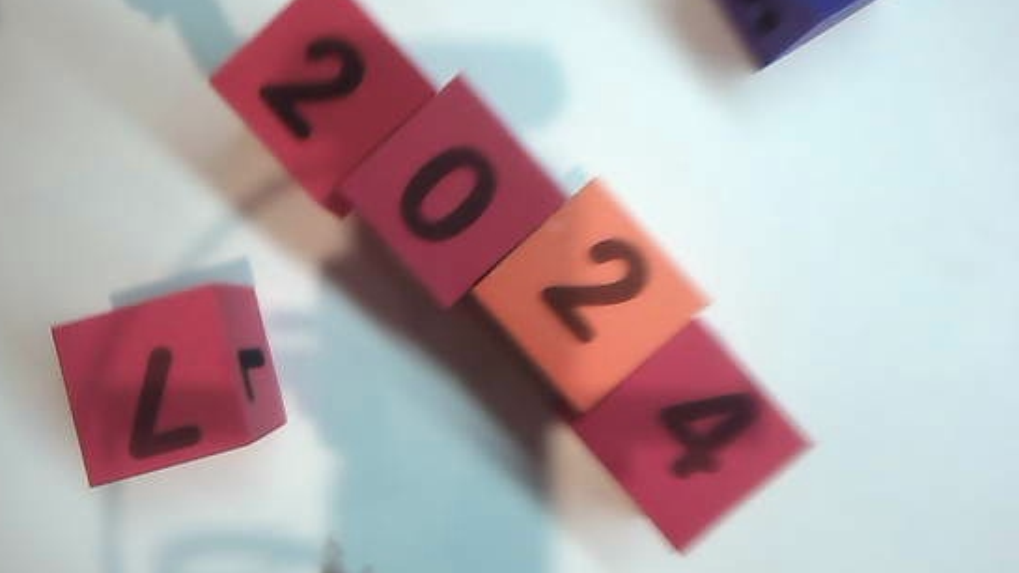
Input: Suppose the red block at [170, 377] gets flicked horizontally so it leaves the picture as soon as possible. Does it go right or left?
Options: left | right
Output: left
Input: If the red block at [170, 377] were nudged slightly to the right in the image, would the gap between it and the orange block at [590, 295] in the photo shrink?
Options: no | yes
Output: yes
